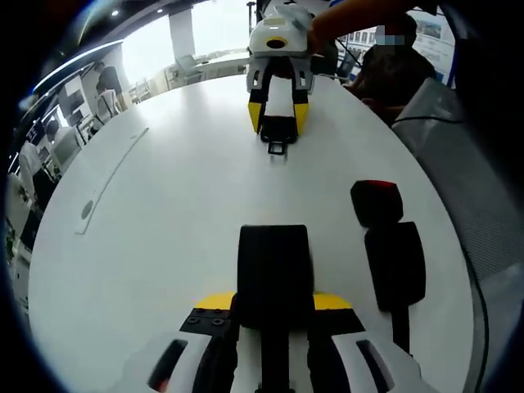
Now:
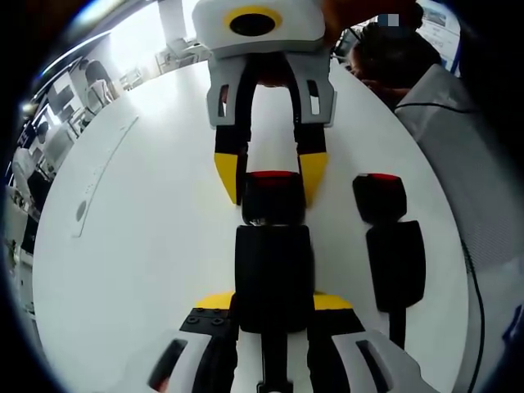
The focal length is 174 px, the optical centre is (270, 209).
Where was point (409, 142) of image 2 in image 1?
[405, 154]
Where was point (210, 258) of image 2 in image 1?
[214, 258]
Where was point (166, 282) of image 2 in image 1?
[169, 281]
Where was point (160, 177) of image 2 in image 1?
[168, 184]
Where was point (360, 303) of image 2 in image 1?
[361, 303]
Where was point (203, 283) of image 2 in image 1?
[205, 283]
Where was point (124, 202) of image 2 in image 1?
[132, 206]
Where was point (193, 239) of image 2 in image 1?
[198, 241]
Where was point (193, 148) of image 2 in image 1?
[201, 159]
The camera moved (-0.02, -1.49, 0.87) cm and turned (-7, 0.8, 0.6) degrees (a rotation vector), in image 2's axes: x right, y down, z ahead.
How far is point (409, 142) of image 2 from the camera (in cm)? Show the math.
In image 1: (405, 154)
Lens distortion: too large to triangulate
Estimated depth ≈ 20.6 cm
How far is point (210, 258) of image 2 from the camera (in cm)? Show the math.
In image 1: (214, 258)
Lens distortion: small
Corrected for the turn = (214, 258) rotated by (7, -0.8, -0.6) degrees = (213, 236)
Disparity in y = 236 - 258 = -22 px
Pixels from centre = 236 - 209 = 27 px
Depth = (focal length * move down - pixels from centre * move ahead) / disparity = (174 * (-1.49) - 27 * 0.87) / (-22) = (-259.26 - 23.49) / (-22) = -282.75 / (-22) = 12.9 cm
